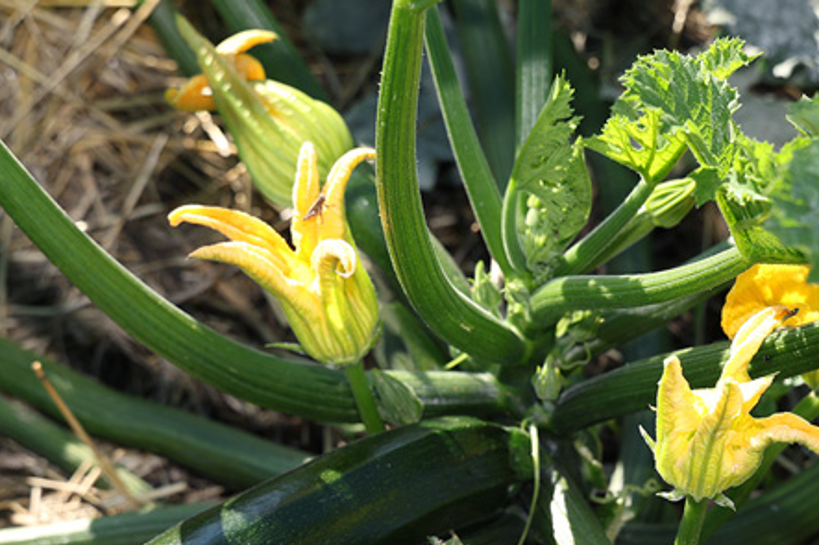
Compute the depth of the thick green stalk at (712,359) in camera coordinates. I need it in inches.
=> approximately 31.5 inches
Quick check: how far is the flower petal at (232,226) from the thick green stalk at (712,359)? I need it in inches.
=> approximately 8.6 inches
